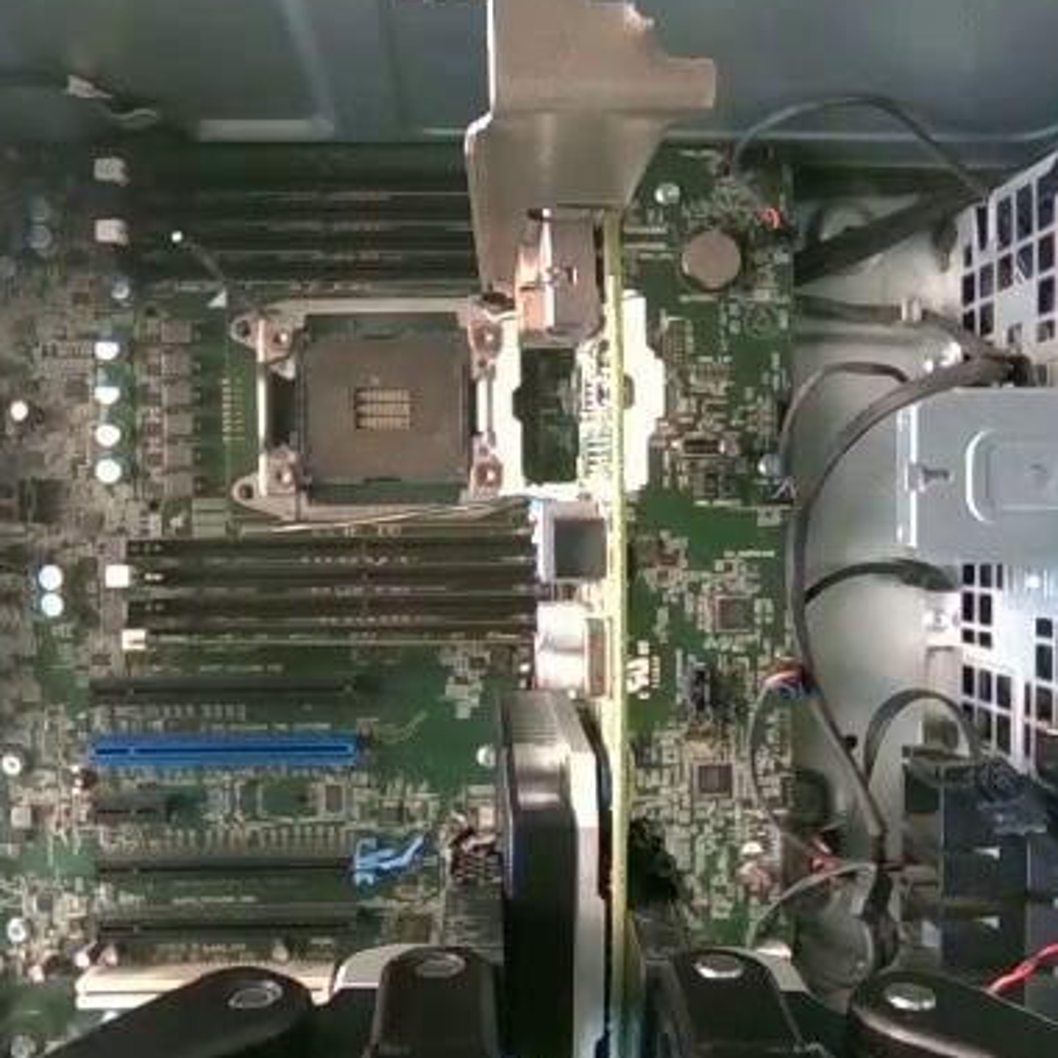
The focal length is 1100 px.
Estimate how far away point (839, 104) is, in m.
0.35
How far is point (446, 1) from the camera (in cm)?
27.7
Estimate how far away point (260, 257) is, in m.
0.38
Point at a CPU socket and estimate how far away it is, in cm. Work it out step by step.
Pixel: (380, 402)
Endpoints: (260, 409), (491, 409)
Size in the image = 491 - 260 = 231 px
Actual size ≈ 7.9 cm
Depth = focal length * actual size / size in the image = 1100 * 7.9 / 231 = 37.6 cm
